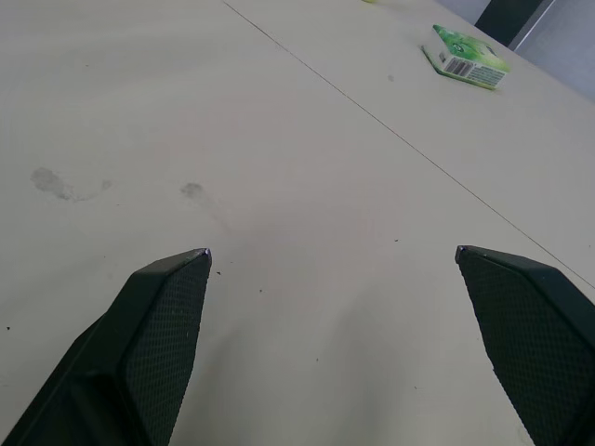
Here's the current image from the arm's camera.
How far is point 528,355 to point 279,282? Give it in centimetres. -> Approximately 9.1 cm.
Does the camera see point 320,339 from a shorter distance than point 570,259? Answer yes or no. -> Yes.
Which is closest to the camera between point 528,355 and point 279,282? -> Point 528,355.
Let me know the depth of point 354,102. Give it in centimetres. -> Approximately 26.5 cm.
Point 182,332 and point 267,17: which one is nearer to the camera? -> Point 182,332.
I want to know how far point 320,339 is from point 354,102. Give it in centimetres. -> Approximately 18.7 cm.
